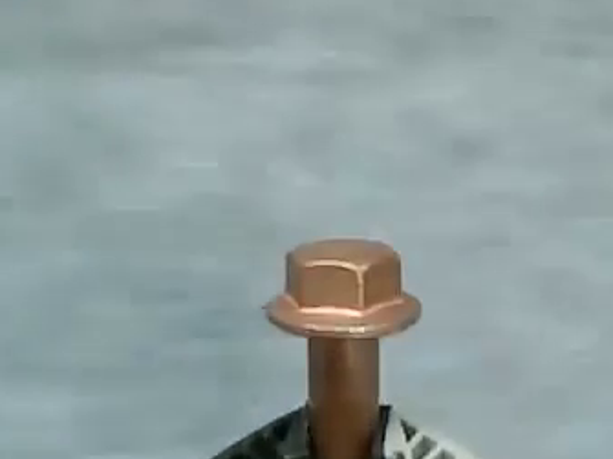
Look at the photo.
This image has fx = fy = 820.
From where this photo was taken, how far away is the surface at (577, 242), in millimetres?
165 mm.

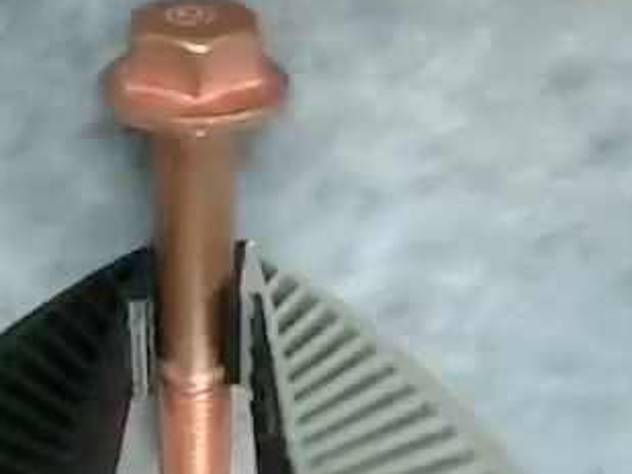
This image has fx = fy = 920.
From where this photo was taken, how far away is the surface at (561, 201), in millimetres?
114 mm.

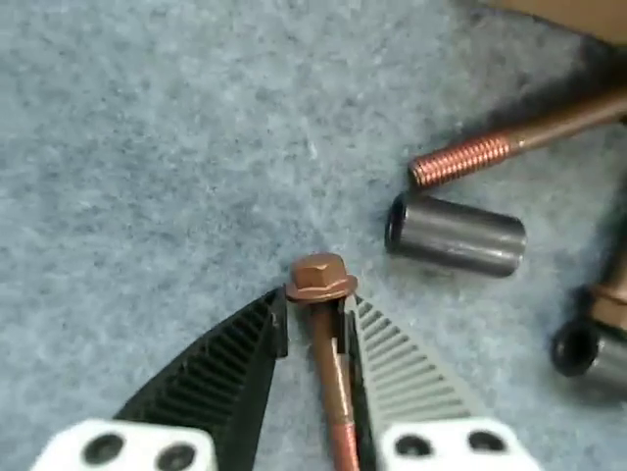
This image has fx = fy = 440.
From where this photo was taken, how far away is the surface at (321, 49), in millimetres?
118 mm.

